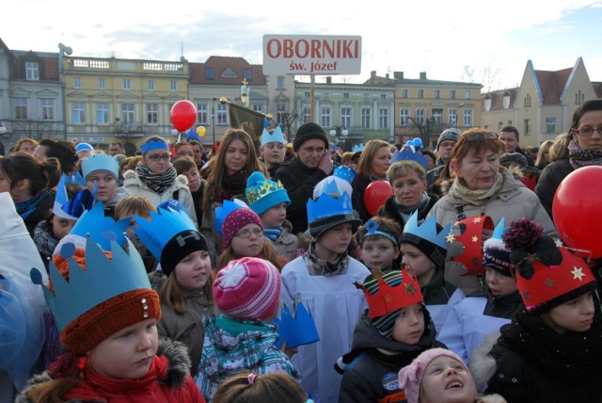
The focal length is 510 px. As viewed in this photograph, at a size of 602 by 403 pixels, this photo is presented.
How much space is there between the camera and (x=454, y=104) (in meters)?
64.0

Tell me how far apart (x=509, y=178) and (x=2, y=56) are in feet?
183

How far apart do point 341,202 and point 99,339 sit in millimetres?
2047

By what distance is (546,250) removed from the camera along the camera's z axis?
8.17 feet

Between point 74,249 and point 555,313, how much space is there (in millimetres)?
2233

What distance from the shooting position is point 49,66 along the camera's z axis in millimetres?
51438

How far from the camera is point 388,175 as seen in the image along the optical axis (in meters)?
4.67

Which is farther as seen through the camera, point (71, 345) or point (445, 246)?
point (445, 246)

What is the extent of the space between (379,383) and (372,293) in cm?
47

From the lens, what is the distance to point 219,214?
162 inches

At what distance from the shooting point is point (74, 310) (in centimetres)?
204

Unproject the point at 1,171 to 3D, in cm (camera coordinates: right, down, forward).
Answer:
(-233, -23, 400)

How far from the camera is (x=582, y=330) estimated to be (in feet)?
8.16

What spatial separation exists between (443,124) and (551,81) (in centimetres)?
1229

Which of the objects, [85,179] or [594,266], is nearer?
[594,266]

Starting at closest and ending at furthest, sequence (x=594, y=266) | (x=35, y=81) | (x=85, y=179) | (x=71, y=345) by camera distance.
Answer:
(x=71, y=345) < (x=594, y=266) < (x=85, y=179) < (x=35, y=81)

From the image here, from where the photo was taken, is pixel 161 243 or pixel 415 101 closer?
pixel 161 243

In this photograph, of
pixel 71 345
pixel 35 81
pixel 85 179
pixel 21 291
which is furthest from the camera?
pixel 35 81

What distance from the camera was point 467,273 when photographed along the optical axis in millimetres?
3283

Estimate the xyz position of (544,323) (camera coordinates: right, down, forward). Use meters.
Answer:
(1.18, 0.59, 2.50)

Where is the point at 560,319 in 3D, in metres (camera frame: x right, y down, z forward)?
(1.26, 0.57, 2.49)

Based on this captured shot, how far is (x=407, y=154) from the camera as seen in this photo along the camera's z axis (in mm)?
5098

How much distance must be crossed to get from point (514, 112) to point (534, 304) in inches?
2436
